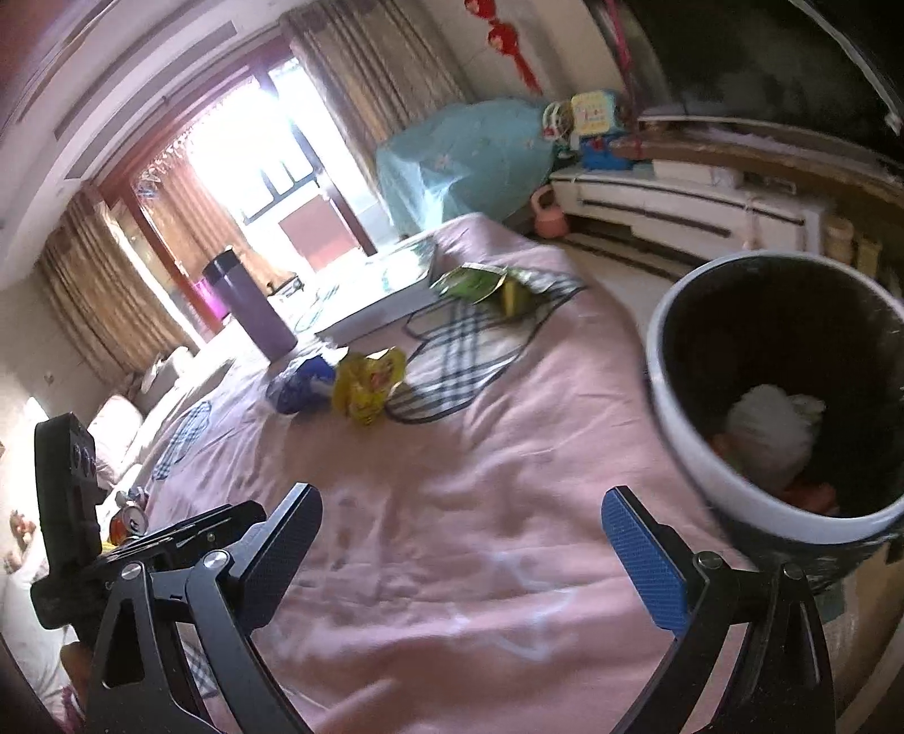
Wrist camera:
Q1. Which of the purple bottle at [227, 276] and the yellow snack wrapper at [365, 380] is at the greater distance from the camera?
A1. The purple bottle

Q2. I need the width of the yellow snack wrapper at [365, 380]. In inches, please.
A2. 1.8 inches

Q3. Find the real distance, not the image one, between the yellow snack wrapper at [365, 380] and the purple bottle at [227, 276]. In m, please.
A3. 0.352 meters

